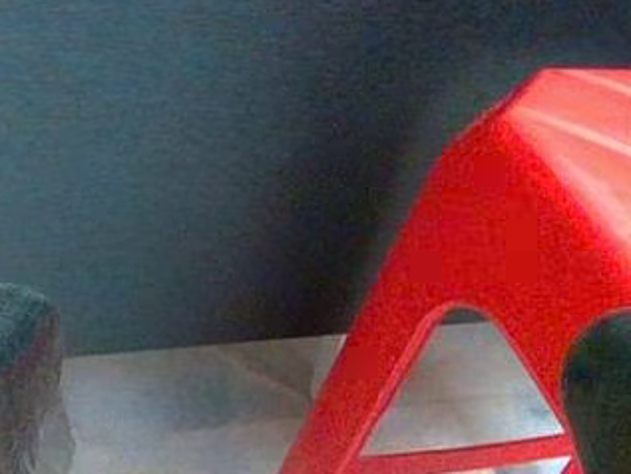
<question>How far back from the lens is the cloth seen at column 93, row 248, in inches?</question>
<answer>I don't see any cloth in this image.</answer>
<question>Please give distance of the surface at column 530, row 473 from the surface at column 572, row 224. Measure in inches.</question>
<answer>21.2in</answer>
<question>Need the farther of the stool leg seen at column 321, row 415 and the surface at column 482, row 226 from the camera.</question>
<answer>the stool leg seen at column 321, row 415</answer>
